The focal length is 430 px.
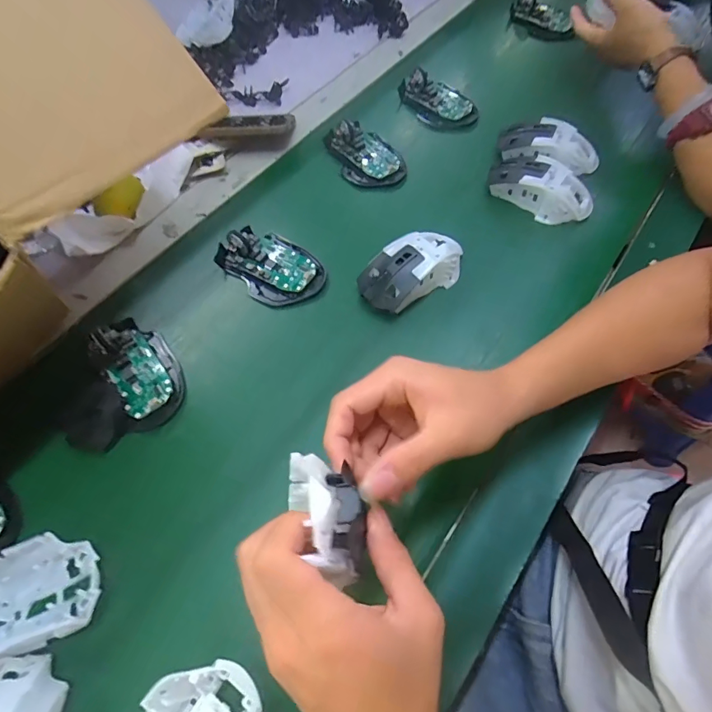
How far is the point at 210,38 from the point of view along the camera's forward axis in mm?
644

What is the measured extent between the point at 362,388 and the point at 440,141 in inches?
16.77

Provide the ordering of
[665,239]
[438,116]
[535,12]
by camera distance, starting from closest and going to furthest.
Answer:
[665,239] < [438,116] < [535,12]

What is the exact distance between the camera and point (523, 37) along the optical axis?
0.64 m

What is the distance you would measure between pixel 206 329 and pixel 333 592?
295 mm

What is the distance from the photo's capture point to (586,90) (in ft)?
1.79

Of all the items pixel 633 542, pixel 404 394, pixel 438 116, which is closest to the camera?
pixel 404 394

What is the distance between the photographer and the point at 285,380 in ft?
1.38

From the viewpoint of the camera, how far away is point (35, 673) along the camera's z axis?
0.29 meters

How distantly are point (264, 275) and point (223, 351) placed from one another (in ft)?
0.29

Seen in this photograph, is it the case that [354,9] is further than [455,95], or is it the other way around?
[354,9]

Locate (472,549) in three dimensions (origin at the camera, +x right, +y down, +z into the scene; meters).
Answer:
(0.087, 0.143, 0.314)

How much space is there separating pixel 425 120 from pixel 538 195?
0.20m

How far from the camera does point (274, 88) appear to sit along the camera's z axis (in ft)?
1.96

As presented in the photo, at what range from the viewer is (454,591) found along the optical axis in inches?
12.02

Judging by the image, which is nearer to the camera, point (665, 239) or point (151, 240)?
point (665, 239)

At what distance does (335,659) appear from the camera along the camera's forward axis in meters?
0.18

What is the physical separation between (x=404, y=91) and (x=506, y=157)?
0.18 metres

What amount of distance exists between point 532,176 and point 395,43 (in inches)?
14.40

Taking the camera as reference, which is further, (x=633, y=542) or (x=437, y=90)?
(x=437, y=90)

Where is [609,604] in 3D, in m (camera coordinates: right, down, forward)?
(0.220, 0.214, 0.358)

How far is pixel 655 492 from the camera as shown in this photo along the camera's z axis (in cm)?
41.0

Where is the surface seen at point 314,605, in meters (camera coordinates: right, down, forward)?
(-0.017, 0.107, 0.186)
